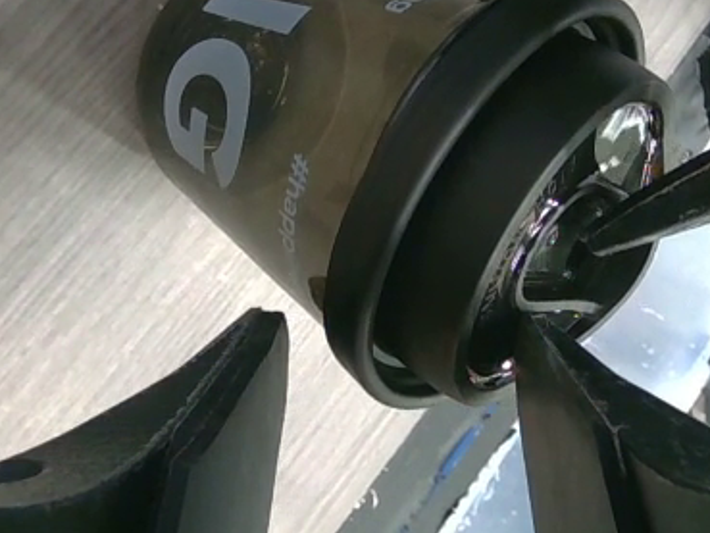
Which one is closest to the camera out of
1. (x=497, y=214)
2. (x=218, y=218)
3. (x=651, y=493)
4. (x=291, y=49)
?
(x=651, y=493)

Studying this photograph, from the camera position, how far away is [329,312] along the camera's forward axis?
0.127 metres

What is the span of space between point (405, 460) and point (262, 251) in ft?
0.852

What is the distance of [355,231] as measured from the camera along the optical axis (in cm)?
12.0

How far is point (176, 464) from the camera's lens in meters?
0.081

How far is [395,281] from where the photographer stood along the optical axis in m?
0.126

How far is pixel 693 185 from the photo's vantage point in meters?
0.118

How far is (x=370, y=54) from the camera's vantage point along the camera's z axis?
12.7cm

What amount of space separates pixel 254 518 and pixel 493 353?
0.051m

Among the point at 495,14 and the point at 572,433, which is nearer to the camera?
the point at 572,433

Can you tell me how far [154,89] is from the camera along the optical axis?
177 mm

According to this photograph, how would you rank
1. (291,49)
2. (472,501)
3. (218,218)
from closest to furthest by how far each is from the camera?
(291,49) → (218,218) → (472,501)

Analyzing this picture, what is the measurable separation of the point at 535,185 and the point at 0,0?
11.6 centimetres

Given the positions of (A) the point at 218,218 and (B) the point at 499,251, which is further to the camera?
(A) the point at 218,218

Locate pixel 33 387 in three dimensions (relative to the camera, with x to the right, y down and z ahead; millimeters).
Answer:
(-84, 32, 206)

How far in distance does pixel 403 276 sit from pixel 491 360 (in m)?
0.029

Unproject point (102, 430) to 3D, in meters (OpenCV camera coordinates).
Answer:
(-0.029, 0.019, 0.090)

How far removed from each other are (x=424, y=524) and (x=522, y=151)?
35.6cm

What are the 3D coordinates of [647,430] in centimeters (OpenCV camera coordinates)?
(3.3, 1.9, 8.4)

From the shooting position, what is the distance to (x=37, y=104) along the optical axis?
0.564ft

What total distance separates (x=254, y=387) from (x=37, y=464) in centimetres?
4.3

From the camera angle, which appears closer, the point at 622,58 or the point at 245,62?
the point at 622,58

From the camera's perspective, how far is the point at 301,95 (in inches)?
5.36
